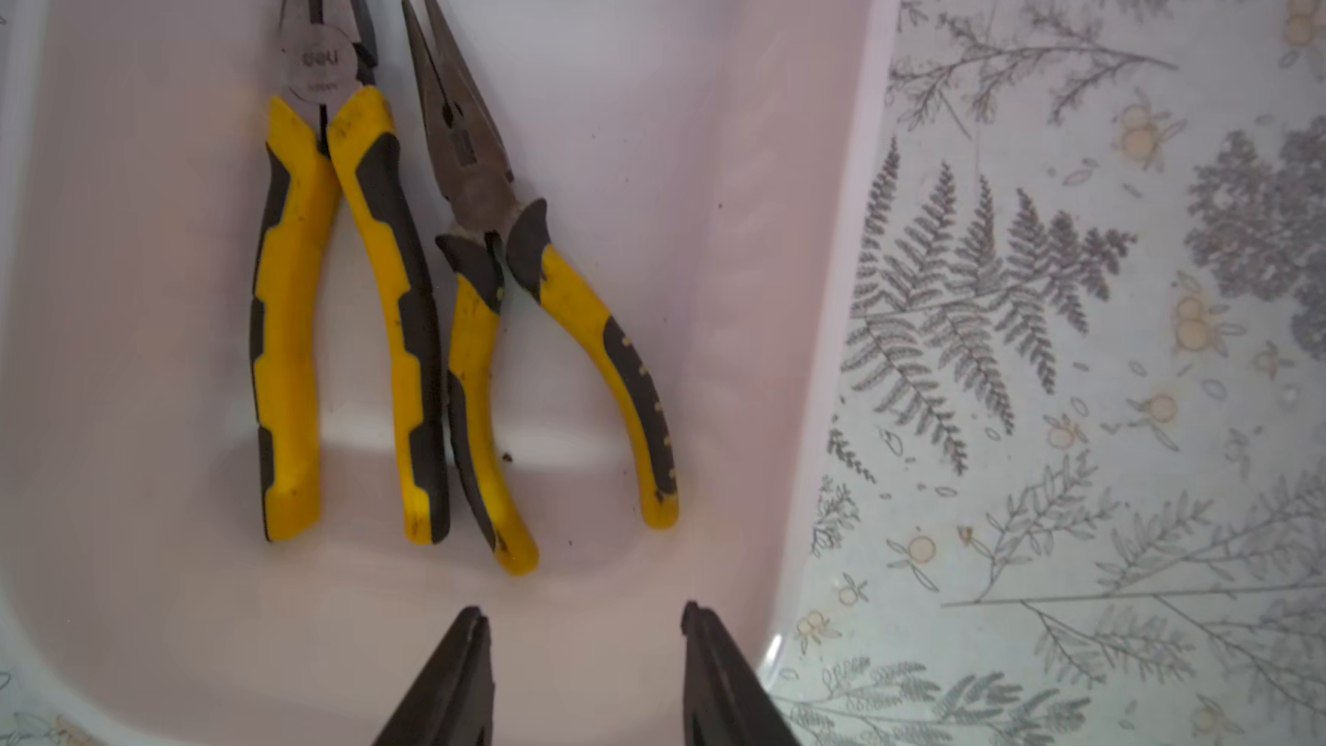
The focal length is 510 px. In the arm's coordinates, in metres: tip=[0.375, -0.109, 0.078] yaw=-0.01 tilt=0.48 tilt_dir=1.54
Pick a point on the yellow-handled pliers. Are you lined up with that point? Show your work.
Yellow-handled pliers: pixel (495, 223)
Going straight down, the gripper lands at: (600, 515)
Error right in the image ~ -0.029 m
Error up in the image ~ 0.082 m
Image right, in the arm's axes = (cos(yaw), sin(yaw)) = (cos(-0.01), sin(-0.01)) = (1.000, -0.010)
Image up, in the arm's axes = (-sin(yaw), cos(yaw)) = (0.010, 1.000)
Move = error right * image right + error up * image up = -0.029 * (1.000, -0.010) + 0.082 * (0.010, 1.000) = (-0.028, 0.082) m
New position = tip + move = (0.375, -0.109) + (-0.028, 0.082) = (0.347, -0.027) m
Distance to move = sqrt((-0.028)**2 + 0.082**2) = 0.087 m
Lined up (within 0.02 m)? 0.087 >= 0.02, so no
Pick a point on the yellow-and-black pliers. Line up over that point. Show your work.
Yellow-and-black pliers: pixel (329, 151)
Going straight down, the gripper lands at: (600, 515)
Error right in the image ~ -0.076 m
Error up in the image ~ 0.101 m
Image right, in the arm's axes = (cos(yaw), sin(yaw)) = (cos(-0.01), sin(-0.01)) = (1.000, -0.010)
Image up, in the arm's axes = (-sin(yaw), cos(yaw)) = (0.010, 1.000)
Move = error right * image right + error up * image up = -0.076 * (1.000, -0.010) + 0.101 * (0.010, 1.000) = (-0.075, 0.102) m
New position = tip + move = (0.375, -0.109) + (-0.075, 0.102) = (0.300, -0.007) m
Distance to move = sqrt((-0.075)**2 + 0.102**2) = 0.127 m
Lined up before moving (within 0.02 m)? 0.127 >= 0.02, so no
